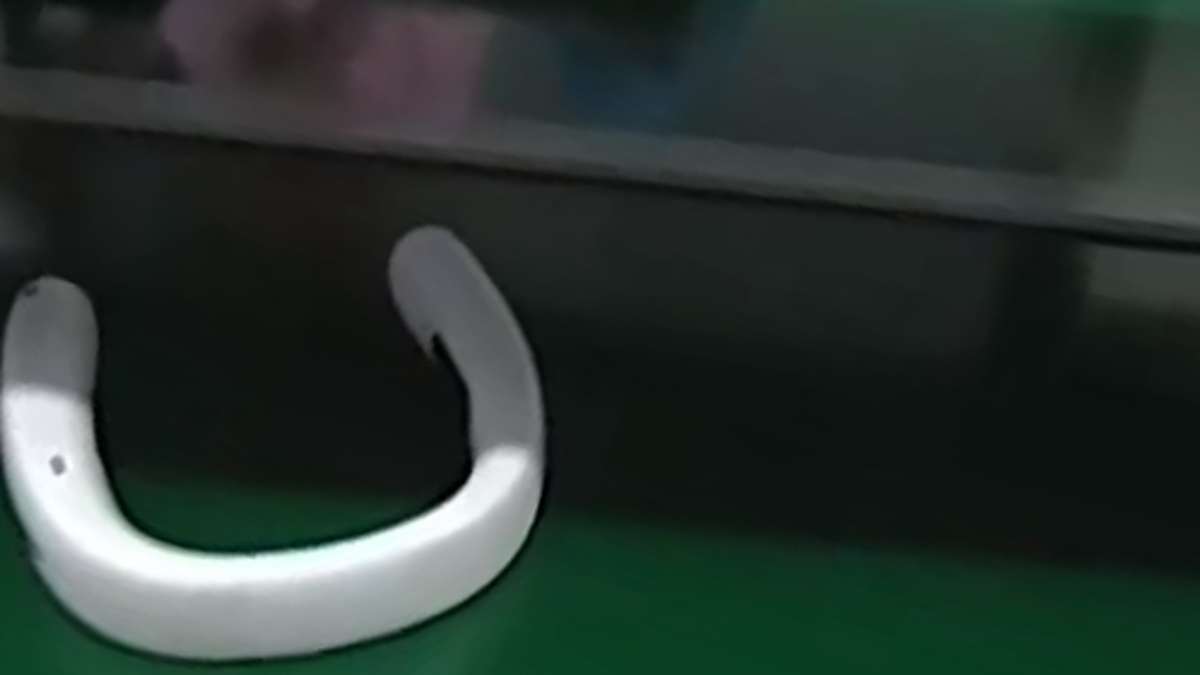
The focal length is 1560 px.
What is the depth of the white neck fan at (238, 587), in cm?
59.6
